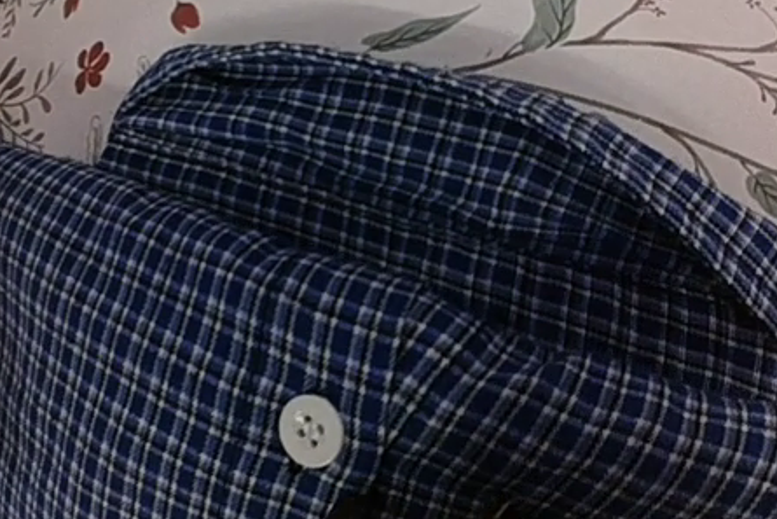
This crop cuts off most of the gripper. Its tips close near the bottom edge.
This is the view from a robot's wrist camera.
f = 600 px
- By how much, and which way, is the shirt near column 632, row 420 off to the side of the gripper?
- Right by 33 millimeters.
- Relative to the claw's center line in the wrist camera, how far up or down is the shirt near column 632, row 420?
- Up by 22 millimeters.
